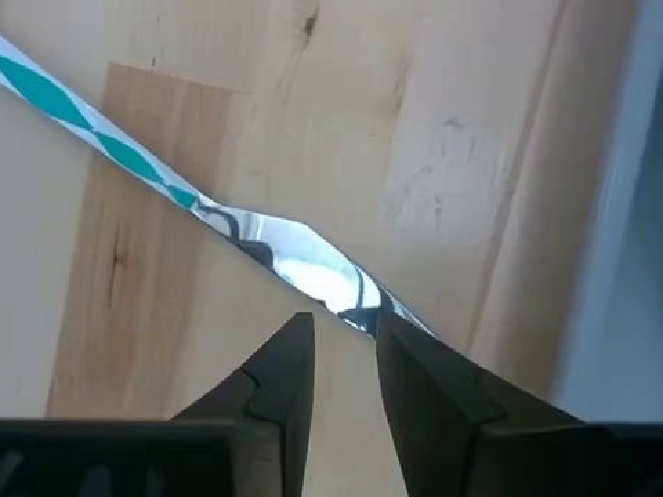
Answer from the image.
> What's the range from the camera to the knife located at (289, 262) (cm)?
14.2 cm.
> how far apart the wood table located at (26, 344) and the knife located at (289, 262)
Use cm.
8.7 cm.
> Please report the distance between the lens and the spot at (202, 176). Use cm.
13.7 cm.
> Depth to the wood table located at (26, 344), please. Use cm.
13.5 cm.
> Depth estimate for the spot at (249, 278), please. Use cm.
14.2 cm.
